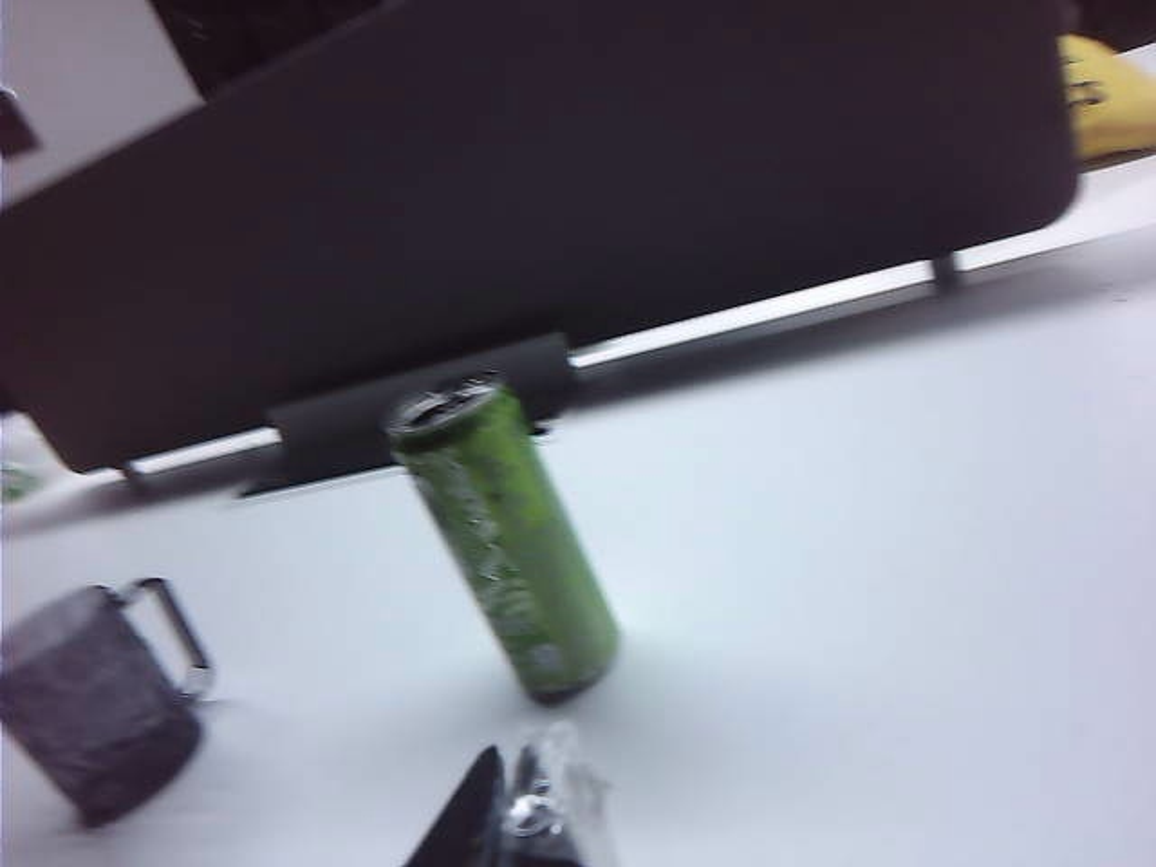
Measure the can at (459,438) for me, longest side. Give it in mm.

151

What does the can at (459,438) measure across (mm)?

51

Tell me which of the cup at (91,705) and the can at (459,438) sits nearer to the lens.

can

